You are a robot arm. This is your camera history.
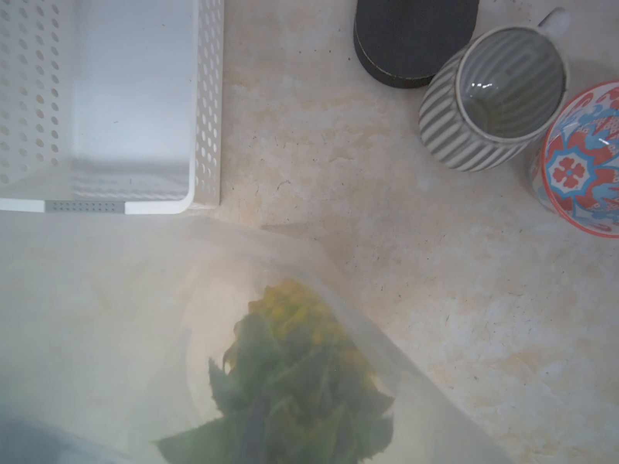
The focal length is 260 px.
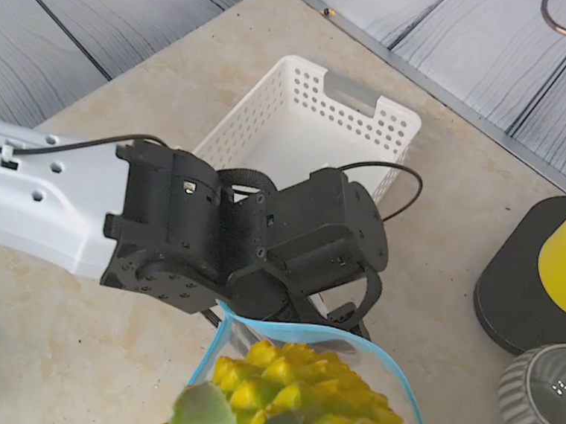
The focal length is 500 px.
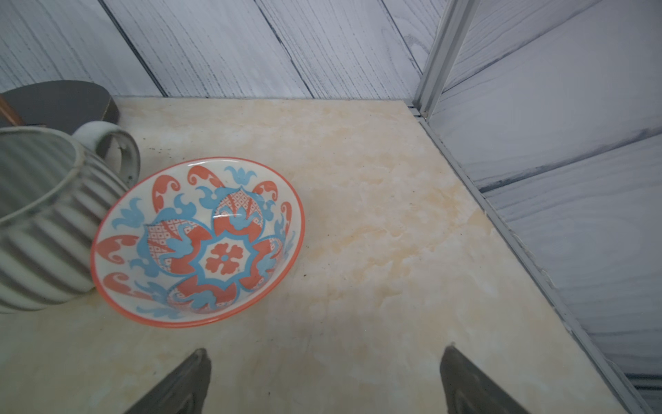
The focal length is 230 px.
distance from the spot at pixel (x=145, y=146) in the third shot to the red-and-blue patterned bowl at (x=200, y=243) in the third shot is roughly 15.3cm
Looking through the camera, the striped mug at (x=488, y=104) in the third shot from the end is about 25.6cm away.
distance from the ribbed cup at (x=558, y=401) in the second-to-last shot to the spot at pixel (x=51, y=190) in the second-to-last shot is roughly 46.0cm
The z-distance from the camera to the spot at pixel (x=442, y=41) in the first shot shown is 27.4cm.
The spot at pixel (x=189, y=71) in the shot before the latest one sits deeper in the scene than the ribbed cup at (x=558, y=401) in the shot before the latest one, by 30.7cm.
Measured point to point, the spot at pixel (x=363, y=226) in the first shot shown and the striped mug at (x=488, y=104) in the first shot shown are 15.0cm apart.
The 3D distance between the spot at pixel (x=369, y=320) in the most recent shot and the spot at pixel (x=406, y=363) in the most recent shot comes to 3.3cm.
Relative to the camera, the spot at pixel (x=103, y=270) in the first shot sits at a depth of 29.8cm.
